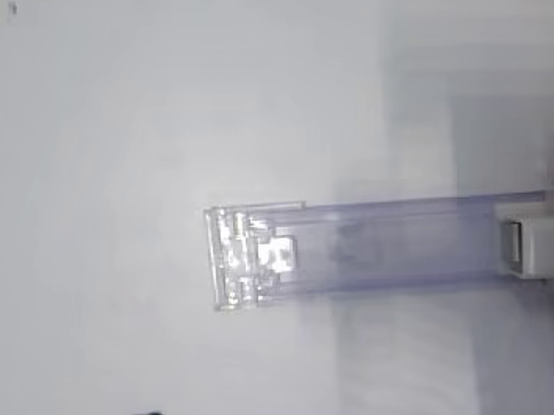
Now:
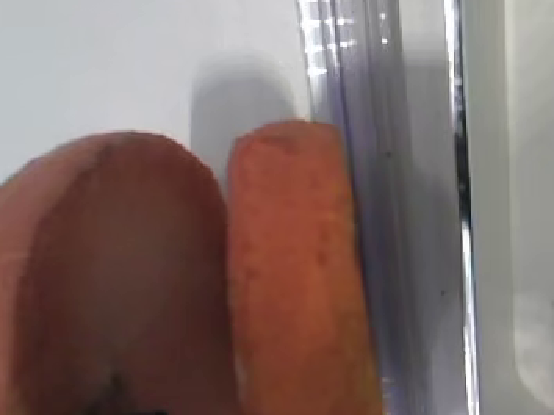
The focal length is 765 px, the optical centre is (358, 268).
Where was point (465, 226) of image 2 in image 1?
out of view
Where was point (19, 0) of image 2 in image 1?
[461, 50]
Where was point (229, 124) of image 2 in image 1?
out of view
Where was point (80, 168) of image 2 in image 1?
out of view
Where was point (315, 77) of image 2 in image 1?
out of view
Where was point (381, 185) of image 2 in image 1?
out of view
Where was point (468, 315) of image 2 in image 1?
out of view
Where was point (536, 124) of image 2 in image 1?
out of view
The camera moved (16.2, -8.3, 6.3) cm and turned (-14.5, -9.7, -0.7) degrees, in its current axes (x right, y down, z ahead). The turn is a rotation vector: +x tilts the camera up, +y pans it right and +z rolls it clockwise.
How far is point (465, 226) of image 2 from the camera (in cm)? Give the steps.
In image 1: out of view, so can't triangulate
Depth by eye ~ 16.6 cm
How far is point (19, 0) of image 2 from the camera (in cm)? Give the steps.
In image 1: (461, 50)
Lens distortion: small
Corrected for the turn = (461, 50) rotated by (14.5, 9.7, 0.7) degrees = (623, -194)
Parallax in x = 623 - 19 = 604 px
Pixels from centre = 623 - 358 = 265 px
Depth = (focal length * move right - pixels from centre * move ahead) / parallax = (765 * 16.2 - 265 * 6.3) / 604 = (12393 - 1669.5) / 604 = 10723.5 / 604 = 17.8 cm
